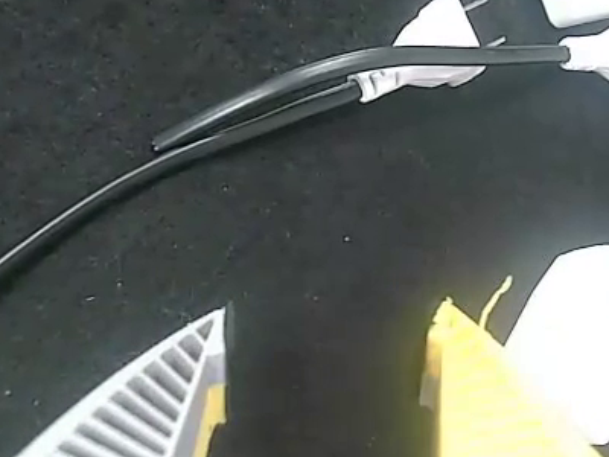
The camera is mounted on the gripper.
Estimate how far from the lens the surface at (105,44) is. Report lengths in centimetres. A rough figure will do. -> It's roughly 17 centimetres from the lens.
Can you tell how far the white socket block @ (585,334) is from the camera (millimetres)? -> Its depth is about 174 millimetres.
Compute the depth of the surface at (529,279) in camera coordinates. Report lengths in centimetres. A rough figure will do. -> About 20 centimetres.
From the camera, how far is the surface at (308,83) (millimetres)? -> Approximately 165 millimetres.
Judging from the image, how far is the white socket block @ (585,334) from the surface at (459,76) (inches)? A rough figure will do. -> roughly 3 inches
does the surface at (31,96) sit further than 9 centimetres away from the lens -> Yes
